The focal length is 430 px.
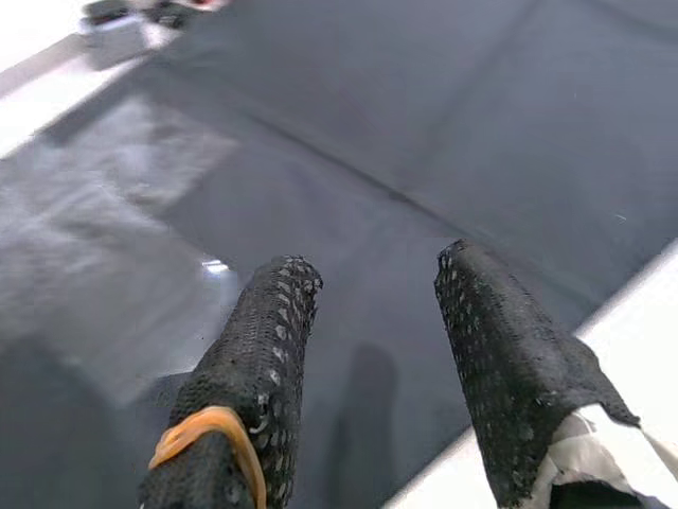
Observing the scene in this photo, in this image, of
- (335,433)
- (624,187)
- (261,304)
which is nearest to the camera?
(261,304)

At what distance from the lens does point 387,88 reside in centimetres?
21.2

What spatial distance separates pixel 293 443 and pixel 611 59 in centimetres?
26.5

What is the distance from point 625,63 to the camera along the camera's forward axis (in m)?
0.23

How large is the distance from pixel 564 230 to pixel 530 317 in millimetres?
135

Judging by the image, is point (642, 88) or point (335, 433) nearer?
point (335, 433)

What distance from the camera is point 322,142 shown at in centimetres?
19.4

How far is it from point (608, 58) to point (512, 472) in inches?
9.93

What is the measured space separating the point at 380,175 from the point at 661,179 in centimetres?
13.1

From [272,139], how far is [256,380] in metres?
0.15

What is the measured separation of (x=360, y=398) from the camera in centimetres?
14.1

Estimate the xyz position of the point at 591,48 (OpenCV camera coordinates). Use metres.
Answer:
(0.139, -0.112, 0.237)

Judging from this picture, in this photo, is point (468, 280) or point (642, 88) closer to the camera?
point (468, 280)

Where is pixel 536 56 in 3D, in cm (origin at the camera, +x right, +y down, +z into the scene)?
(10.6, -10.5, 23.1)

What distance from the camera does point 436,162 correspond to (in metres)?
0.19

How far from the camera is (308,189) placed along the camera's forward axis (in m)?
0.18

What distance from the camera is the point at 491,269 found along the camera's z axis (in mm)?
78

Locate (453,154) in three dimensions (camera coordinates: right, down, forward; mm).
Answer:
(52, -44, 196)

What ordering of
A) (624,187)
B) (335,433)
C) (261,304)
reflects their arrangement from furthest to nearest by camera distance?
1. (624,187)
2. (335,433)
3. (261,304)

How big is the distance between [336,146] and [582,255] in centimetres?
11.4

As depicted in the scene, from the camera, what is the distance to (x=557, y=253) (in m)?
0.17

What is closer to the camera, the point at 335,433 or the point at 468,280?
the point at 468,280

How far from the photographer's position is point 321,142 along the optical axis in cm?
19.4
